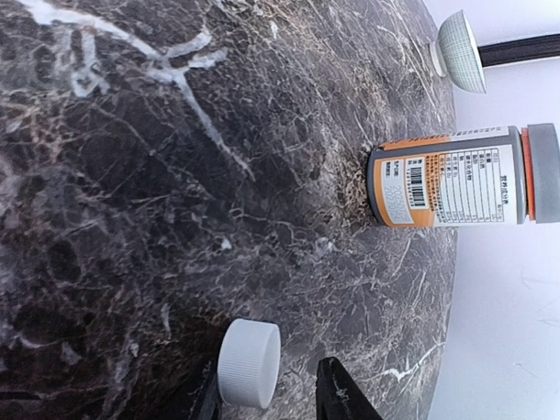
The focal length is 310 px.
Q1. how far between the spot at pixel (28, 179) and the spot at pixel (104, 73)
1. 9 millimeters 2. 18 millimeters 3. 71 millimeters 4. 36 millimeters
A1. 4.

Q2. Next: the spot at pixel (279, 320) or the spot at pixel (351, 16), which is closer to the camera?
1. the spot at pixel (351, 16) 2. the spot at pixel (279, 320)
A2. 2.

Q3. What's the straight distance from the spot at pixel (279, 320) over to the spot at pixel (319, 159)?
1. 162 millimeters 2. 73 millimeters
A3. 2.

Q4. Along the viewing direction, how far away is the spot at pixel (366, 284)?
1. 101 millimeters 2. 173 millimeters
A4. 2.

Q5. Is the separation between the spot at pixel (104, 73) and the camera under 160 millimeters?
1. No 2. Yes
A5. 2.

